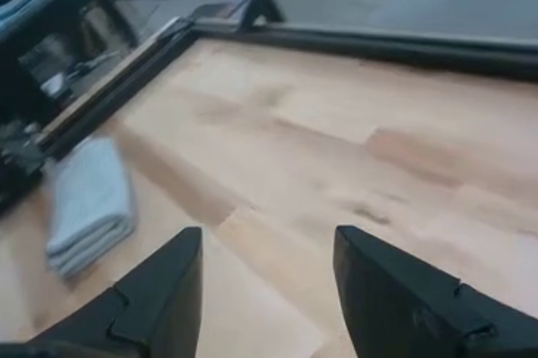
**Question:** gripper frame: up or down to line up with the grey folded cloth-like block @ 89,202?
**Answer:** down

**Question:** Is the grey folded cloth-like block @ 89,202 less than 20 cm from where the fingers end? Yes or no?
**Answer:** no

